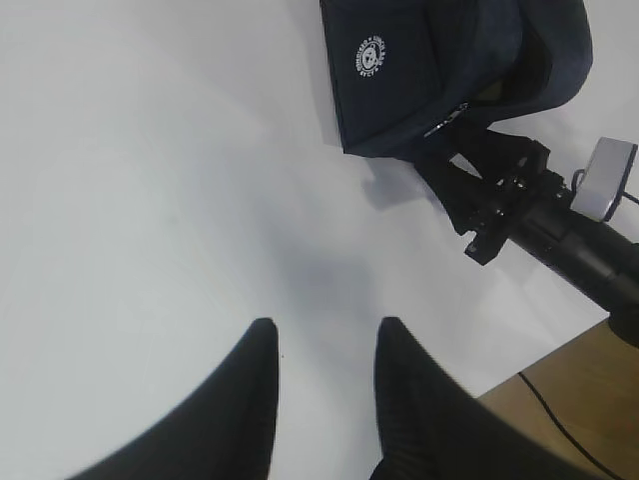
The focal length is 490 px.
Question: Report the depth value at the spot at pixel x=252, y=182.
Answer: 45.3 centimetres from the camera.

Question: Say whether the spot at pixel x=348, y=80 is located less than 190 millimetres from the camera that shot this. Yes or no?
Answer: No.

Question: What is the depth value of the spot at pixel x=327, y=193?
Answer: The camera is 47.2 centimetres from the spot at pixel x=327, y=193.

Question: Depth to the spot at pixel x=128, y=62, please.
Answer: 44.1 centimetres, roughly.

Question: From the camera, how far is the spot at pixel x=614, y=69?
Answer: 60.0 centimetres or so.

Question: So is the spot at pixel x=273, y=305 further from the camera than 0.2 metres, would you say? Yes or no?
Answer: Yes.

